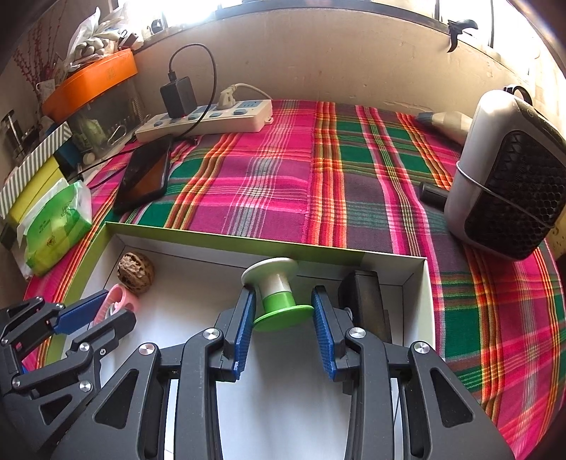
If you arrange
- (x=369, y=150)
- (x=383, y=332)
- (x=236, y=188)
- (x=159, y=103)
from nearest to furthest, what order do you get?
(x=383, y=332) < (x=236, y=188) < (x=369, y=150) < (x=159, y=103)

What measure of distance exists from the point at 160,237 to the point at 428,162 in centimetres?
29.6

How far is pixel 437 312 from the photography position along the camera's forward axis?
115 mm

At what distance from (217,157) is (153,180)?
0.08 meters

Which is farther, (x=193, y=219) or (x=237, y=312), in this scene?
(x=193, y=219)

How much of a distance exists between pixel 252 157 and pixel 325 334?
204 millimetres

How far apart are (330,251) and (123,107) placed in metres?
0.56

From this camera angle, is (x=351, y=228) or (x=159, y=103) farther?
(x=159, y=103)

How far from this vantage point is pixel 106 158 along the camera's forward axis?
0.32m

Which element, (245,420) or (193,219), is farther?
(193,219)

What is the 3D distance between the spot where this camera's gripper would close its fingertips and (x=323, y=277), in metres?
0.03

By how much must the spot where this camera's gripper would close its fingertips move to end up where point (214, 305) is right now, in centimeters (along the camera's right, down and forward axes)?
(-4.5, 0.8, 0.3)

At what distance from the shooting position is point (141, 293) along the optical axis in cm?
13.8

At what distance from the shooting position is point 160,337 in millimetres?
120

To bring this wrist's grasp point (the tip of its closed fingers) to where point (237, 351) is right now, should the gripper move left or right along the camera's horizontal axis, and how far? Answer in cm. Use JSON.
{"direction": "left", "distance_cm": 1.8}

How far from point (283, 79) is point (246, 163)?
0.854 ft

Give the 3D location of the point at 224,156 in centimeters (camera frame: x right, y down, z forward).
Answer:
(-6.6, -9.3, 23.4)

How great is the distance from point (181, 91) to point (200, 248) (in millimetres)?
291

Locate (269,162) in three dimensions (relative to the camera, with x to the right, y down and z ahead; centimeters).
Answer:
(-1.3, -7.9, 22.1)

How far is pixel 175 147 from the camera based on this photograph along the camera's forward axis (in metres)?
0.28

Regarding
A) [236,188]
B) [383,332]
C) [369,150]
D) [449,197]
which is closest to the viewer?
[383,332]

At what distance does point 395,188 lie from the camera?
188 millimetres

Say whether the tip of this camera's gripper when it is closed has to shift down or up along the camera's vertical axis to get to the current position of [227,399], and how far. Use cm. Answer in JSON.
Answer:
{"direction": "down", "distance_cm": 5.6}

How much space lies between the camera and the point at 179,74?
341mm

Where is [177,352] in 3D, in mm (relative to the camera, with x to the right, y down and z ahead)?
(-42, 46, 71)

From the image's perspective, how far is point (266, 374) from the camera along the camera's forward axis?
0.346 feet

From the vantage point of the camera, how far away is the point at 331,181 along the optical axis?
198mm
